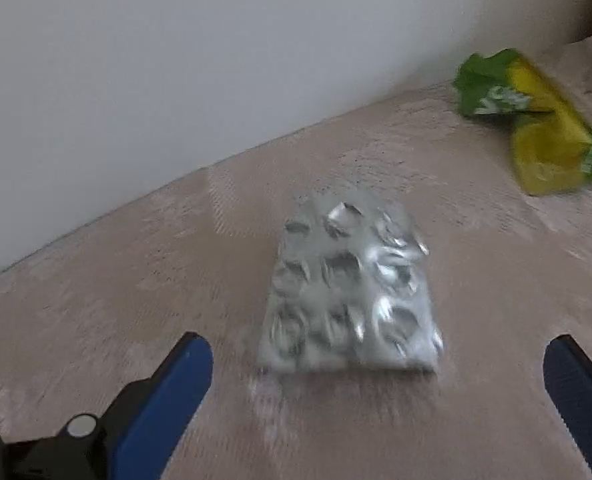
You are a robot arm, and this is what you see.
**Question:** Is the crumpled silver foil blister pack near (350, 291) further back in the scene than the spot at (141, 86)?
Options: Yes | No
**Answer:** No

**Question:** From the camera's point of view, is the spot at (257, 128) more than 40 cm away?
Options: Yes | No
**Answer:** No

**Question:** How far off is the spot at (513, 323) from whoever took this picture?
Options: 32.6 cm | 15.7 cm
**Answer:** 15.7 cm

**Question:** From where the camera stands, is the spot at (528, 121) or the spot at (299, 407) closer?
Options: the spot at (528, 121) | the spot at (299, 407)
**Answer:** the spot at (299, 407)

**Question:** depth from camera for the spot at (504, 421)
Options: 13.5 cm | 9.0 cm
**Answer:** 13.5 cm

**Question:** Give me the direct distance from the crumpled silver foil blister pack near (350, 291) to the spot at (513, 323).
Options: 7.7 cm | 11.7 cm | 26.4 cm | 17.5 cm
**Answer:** 7.7 cm

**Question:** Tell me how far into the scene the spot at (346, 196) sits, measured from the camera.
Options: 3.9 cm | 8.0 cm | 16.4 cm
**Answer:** 16.4 cm

